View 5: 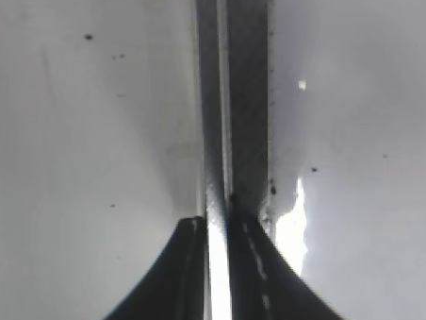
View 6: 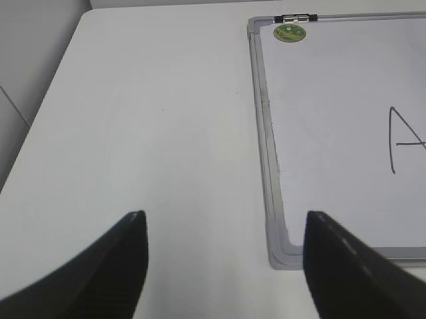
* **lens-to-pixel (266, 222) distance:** 372 millimeters
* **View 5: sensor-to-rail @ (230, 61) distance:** 111 millimeters
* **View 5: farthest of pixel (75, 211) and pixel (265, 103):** pixel (75, 211)
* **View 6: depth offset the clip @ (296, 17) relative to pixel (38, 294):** 560 millimeters
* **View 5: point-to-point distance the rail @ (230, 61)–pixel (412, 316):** 99 millimeters
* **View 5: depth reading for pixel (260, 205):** 126 millimeters
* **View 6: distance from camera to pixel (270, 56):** 560 millimeters
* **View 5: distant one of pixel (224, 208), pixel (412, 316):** pixel (412, 316)
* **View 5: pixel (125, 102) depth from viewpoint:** 122 millimeters
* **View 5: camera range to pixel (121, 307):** 80 millimeters
